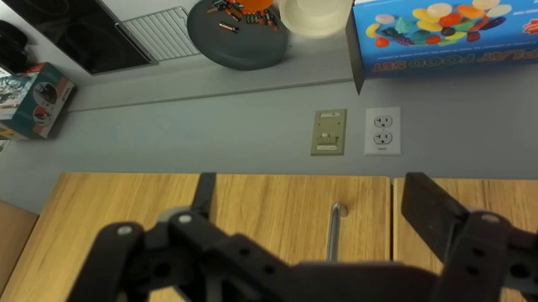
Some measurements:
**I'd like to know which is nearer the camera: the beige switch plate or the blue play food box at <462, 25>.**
the blue play food box

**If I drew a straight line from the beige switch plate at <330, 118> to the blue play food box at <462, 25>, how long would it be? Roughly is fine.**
around 31cm

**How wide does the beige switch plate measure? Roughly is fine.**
around 7cm

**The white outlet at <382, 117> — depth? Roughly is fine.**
around 72cm

